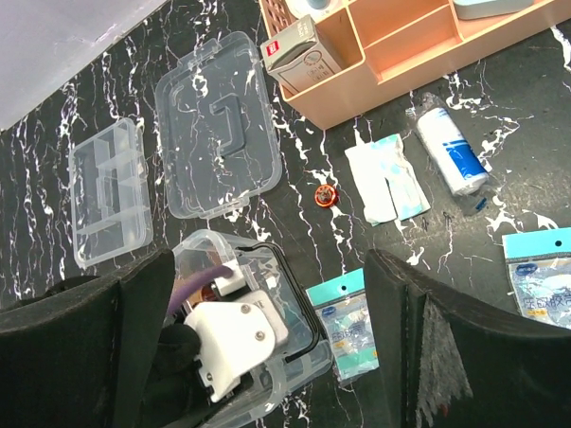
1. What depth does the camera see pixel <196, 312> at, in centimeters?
24.8 cm
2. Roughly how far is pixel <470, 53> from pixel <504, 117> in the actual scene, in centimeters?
6.8 cm
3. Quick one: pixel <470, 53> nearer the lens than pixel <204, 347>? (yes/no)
No
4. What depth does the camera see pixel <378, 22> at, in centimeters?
35.9 cm
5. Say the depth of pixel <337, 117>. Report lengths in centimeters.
40.8 cm
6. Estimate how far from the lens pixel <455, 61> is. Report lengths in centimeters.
35.2 cm
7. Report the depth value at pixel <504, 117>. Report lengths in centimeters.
34.2 cm
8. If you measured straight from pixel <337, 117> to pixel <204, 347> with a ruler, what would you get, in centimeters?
27.5 cm
